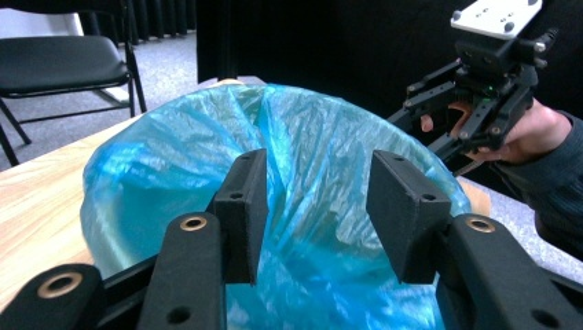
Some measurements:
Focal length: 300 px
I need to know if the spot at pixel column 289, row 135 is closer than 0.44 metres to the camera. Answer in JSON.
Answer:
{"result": true}
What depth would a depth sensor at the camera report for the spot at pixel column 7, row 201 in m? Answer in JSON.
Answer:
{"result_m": 0.361}
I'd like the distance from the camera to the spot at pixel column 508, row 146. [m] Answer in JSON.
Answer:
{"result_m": 0.316}
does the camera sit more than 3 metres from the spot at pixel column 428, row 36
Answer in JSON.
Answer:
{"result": false}
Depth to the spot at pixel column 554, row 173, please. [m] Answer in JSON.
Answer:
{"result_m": 0.317}
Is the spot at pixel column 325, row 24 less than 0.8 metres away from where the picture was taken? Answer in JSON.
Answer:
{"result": false}
